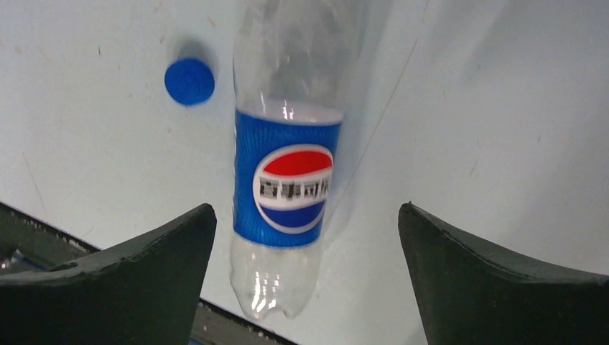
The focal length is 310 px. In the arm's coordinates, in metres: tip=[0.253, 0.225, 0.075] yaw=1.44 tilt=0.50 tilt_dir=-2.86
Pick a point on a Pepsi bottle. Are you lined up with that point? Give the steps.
Pepsi bottle: pixel (296, 41)
Spot straight below the gripper: (315, 188)
Error right in the image ~ -0.020 m
Error up in the image ~ 0.074 m
Image right, in the arm's axes = (cos(yaw), sin(yaw)) = (cos(1.44), sin(1.44)) = (0.130, 0.991)
Image up, in the arm's axes = (-sin(yaw), cos(yaw)) = (-0.991, 0.130)
Move = error right * image right + error up * image up = -0.020 * (0.130, 0.991) + 0.074 * (-0.991, 0.130) = (-0.076, -0.010) m
Goal = tip + move = (0.253, 0.225) + (-0.076, -0.010) = (0.177, 0.215) m
Distance to move = sqrt((-0.076)**2 + (-0.010)**2) = 0.077 m
Lined up (within 0.02 m)? 0.077 >= 0.02, so no
